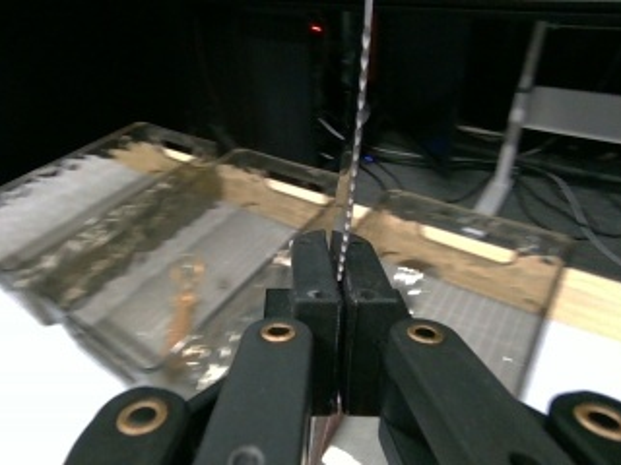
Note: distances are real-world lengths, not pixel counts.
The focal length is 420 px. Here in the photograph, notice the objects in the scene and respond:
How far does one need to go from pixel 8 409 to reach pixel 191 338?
0.611ft

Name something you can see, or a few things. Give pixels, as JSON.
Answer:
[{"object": "thin blade", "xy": [359, 107]}]

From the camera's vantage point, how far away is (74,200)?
1.723 feet

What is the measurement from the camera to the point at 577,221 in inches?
58.88

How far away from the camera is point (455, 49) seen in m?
1.343

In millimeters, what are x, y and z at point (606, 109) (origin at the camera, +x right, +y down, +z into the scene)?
(950, -397, 1409)

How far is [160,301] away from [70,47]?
1.019 meters

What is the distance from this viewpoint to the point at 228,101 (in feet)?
5.189

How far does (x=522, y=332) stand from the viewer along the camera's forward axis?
0.357 m

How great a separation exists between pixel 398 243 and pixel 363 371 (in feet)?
1.175

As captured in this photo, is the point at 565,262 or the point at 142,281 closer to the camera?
the point at 565,262

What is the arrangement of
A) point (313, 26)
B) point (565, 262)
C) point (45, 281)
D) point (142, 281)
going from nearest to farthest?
point (565, 262) → point (45, 281) → point (142, 281) → point (313, 26)

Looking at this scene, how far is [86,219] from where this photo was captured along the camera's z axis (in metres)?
0.521

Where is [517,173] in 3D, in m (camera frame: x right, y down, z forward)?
(0.829, -0.238, 1.744)

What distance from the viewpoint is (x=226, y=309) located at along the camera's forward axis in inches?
11.91

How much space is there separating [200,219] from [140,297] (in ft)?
0.369

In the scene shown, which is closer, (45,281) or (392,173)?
(45,281)

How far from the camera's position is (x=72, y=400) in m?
0.330
